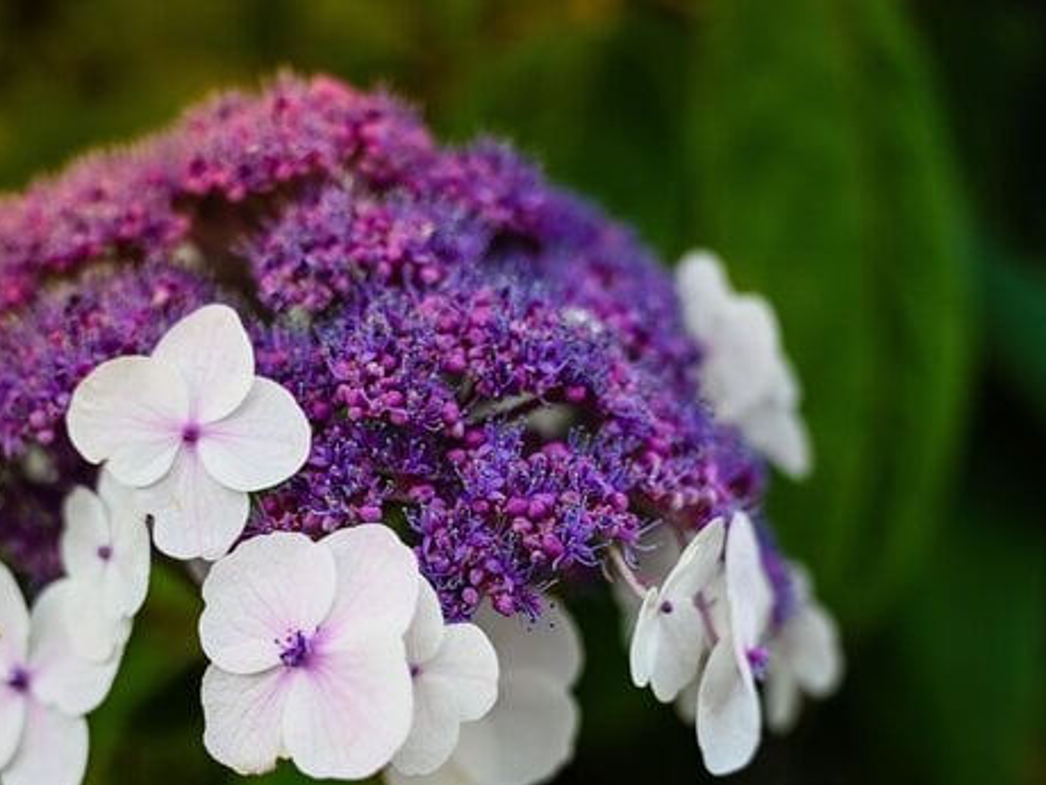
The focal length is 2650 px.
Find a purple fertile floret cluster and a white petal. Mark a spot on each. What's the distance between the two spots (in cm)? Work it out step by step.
Purple fertile floret cluster: pixel (344, 310), depth ≈ 29.8 cm
White petal: pixel (264, 599), depth ≈ 27.6 cm
Gap across the image ≈ 3.4 cm
Depth gap = 29.8 - 27.6 = 2.2 cm
Distance = sqrt(gap across the image^2 + depth gap^2) = sqrt(3.4^2 + 2.2^2) = 4.0 cm
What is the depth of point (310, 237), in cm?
30.4
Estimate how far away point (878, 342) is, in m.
0.42
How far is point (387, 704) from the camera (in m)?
0.27
